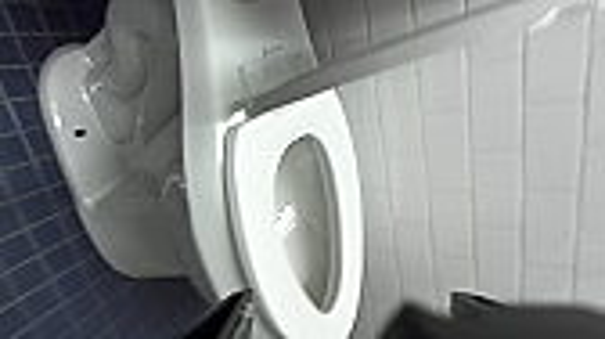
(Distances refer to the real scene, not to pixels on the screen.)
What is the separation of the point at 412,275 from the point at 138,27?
0.709m

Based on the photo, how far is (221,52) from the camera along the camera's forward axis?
1.179ft

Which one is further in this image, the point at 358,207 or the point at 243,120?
the point at 358,207

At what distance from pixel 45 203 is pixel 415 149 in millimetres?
686

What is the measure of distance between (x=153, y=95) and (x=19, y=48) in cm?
26.1

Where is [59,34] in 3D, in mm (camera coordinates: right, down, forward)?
(-444, -268, 599)

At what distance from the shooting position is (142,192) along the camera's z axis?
0.588m

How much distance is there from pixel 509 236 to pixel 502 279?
0.318 feet

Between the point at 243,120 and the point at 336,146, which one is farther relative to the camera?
the point at 336,146

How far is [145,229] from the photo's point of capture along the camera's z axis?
58.5cm

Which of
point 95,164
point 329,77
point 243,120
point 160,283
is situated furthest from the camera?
point 160,283

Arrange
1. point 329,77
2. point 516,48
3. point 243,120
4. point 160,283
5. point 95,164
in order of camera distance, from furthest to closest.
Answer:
point 160,283, point 95,164, point 516,48, point 243,120, point 329,77

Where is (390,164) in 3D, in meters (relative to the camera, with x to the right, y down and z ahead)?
(0.190, -0.029, 0.659)

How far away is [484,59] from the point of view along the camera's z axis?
0.519 metres

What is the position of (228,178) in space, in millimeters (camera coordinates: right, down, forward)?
(-74, 0, 349)

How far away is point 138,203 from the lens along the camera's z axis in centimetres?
58.3

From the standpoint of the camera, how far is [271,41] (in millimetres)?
441

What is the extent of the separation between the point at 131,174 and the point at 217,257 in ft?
1.176

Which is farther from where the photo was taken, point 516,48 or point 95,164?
point 95,164

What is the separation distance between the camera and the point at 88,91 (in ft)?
1.964

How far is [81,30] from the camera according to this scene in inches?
24.86

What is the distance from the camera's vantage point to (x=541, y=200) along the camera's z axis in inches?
21.53

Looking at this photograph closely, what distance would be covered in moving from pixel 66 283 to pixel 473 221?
0.771 m
